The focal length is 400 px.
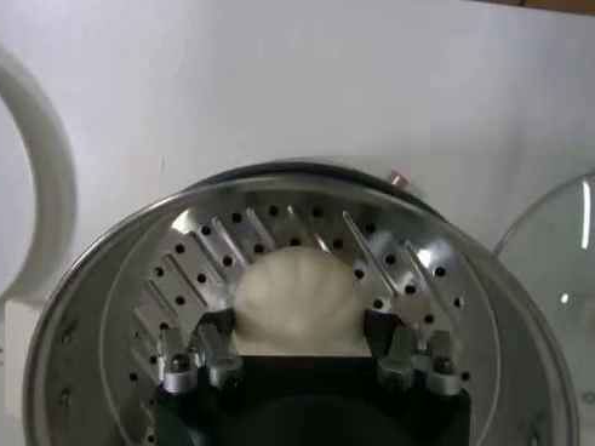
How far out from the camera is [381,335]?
206 mm

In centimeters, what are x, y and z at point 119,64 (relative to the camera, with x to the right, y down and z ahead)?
(-17.4, -15.4, 37.8)

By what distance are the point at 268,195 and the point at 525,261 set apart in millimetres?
297

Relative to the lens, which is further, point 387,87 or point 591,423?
point 591,423

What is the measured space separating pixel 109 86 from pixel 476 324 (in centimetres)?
38.4

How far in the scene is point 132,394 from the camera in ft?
0.95

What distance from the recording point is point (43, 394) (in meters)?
0.21

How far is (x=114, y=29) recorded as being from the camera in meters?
0.37

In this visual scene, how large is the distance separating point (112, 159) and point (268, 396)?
34.1cm

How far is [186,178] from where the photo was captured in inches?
15.81

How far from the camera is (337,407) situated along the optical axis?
13.3cm

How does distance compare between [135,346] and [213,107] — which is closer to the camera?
[135,346]

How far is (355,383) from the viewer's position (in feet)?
0.49

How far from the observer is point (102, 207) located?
16.23 inches

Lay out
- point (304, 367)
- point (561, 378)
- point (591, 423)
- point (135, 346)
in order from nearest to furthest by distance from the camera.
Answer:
point (304, 367) < point (561, 378) < point (135, 346) < point (591, 423)

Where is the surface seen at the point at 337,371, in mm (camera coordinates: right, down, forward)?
(15, 57, 154)

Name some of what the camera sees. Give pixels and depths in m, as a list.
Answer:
- baozi (297, 299): 0.215 m
- steamer (106, 350): 0.272 m

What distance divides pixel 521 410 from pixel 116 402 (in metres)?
0.28
